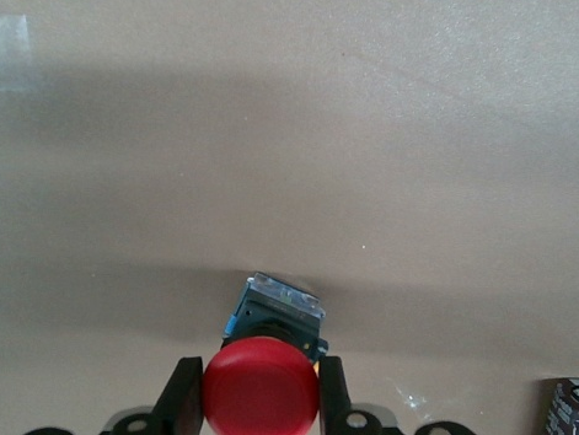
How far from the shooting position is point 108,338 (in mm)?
230

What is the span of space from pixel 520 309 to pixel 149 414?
17.9 centimetres

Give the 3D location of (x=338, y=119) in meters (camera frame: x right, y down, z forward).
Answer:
(0.021, -0.041, 0.200)

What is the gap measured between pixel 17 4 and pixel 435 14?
0.548 ft

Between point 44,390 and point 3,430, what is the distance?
0.035 m

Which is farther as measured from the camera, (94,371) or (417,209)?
(94,371)

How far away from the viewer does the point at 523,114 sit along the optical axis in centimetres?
19.9

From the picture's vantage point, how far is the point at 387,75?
0.195 metres

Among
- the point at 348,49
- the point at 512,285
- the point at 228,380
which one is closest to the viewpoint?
the point at 228,380

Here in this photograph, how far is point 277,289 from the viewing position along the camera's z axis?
0.696ft

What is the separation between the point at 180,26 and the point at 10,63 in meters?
0.072

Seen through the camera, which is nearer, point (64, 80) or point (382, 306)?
point (64, 80)

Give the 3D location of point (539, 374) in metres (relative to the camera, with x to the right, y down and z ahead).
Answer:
(0.124, 0.078, 0.237)

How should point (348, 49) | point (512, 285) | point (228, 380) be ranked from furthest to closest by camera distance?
point (512, 285)
point (348, 49)
point (228, 380)

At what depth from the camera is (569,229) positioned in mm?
214

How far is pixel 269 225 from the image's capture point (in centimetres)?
21.4

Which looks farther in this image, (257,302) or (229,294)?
(229,294)

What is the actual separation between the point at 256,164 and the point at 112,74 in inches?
2.75

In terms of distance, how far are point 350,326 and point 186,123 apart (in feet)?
0.395

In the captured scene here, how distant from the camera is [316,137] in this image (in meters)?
0.202

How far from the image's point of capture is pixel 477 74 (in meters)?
0.195

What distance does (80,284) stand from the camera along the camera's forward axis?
0.222 m

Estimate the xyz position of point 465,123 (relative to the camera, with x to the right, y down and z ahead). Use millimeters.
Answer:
(75, -40, 201)
